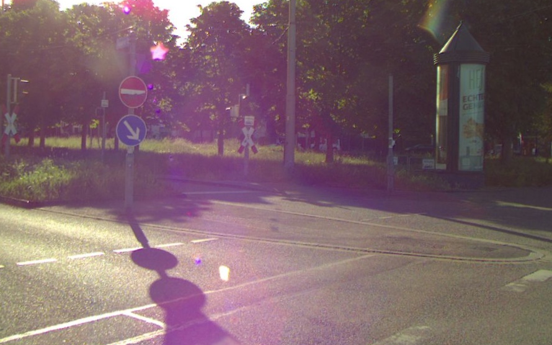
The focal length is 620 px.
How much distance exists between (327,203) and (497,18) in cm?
1853

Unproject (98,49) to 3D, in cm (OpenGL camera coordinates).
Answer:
(-938, 624, -3136)

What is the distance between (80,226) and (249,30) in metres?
21.6

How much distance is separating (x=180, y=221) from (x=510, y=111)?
32676 millimetres

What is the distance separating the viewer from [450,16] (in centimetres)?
3031

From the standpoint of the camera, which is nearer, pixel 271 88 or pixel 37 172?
pixel 37 172

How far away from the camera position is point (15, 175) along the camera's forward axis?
581 inches

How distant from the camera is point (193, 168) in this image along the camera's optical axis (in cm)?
2749

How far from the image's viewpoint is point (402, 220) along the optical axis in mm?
12191

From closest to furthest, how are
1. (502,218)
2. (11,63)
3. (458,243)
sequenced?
1. (458,243)
2. (502,218)
3. (11,63)

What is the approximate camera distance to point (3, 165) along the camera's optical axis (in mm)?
16287

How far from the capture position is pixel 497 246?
921 centimetres

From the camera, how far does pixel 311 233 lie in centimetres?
997

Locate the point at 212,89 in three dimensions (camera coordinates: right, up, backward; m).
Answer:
(-3.61, 4.54, -34.69)

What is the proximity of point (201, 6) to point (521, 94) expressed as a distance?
19408 mm

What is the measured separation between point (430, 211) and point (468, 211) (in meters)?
0.81

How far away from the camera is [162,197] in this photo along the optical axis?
578 inches

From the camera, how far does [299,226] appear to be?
428 inches

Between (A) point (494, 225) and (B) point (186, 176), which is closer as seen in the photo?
(A) point (494, 225)

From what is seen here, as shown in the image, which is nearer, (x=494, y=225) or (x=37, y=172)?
(x=494, y=225)

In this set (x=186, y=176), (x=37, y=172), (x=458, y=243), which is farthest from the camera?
(x=186, y=176)

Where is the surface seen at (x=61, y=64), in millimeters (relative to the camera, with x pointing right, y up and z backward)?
(-10928, 5285, -29912)

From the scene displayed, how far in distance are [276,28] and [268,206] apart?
1623 cm
